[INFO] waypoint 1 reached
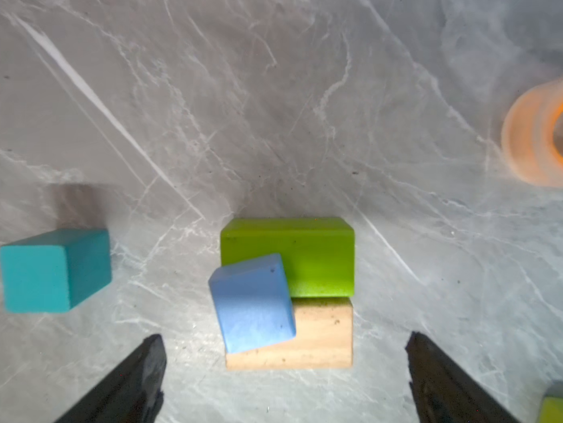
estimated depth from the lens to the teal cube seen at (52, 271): 121 mm
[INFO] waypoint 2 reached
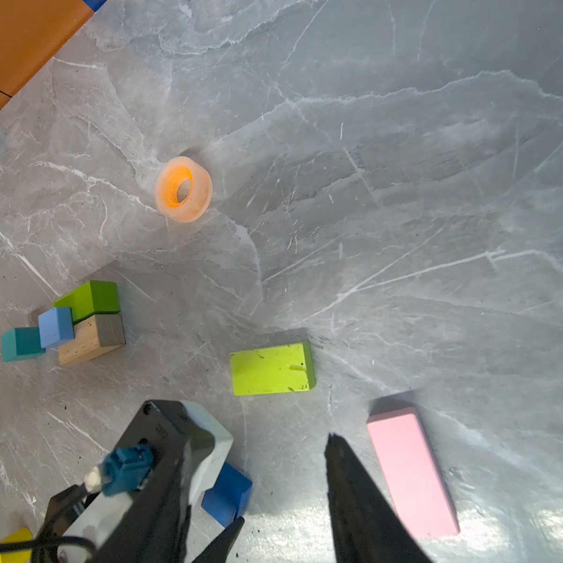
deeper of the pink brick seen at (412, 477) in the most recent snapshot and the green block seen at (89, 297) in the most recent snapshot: the green block
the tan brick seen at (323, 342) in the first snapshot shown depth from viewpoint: 125 mm
